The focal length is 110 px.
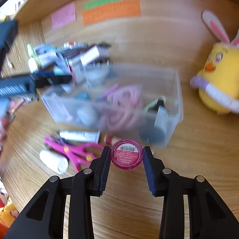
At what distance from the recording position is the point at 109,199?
126 mm

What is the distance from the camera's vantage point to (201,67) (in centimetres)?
25.5

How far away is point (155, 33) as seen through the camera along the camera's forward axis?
250mm

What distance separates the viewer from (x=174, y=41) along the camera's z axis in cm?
24.4

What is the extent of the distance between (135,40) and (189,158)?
1.136 ft

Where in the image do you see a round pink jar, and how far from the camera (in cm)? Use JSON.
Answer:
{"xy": [127, 154], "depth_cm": 11.0}

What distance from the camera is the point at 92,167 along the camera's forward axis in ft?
0.273

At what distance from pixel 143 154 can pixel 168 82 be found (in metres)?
0.198

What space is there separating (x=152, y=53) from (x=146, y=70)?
0.117 metres

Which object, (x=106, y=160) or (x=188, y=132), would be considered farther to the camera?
(x=188, y=132)

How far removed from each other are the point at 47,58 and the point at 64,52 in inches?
2.87

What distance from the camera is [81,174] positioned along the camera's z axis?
71 mm

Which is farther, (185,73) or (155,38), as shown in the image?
(185,73)

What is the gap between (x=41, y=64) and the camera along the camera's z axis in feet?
1.012

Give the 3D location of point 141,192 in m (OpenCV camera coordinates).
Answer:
(0.029, 0.098, 0.128)

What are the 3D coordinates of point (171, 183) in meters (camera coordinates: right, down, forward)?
(0.033, 0.040, 0.058)

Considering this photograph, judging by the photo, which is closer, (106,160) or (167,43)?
(106,160)

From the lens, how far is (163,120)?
0.127m
